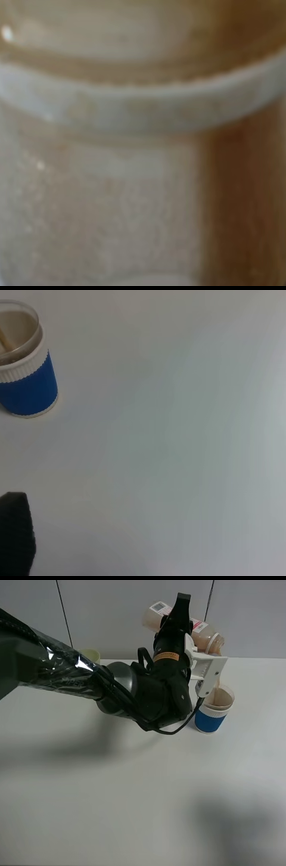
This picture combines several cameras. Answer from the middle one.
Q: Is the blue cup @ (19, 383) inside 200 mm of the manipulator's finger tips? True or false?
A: False.
